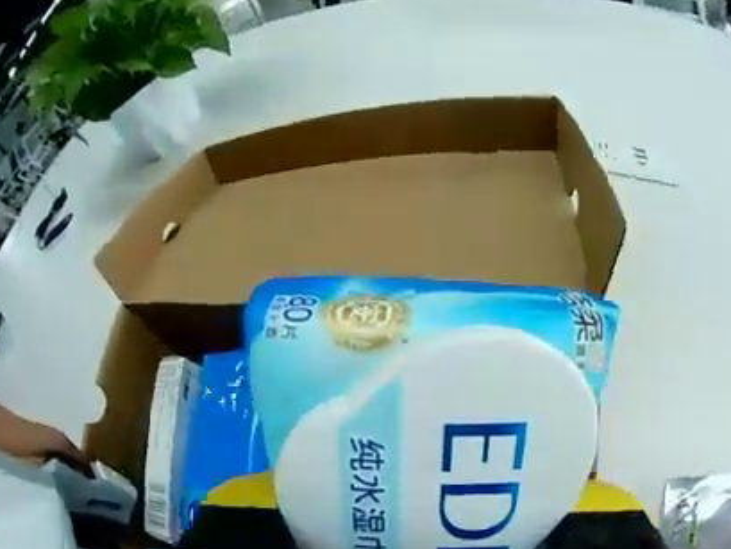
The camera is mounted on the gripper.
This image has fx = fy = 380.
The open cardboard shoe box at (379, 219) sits 22 cm from the camera.
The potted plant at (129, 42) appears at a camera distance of 37 cm.
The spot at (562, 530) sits 6 cm from the camera.
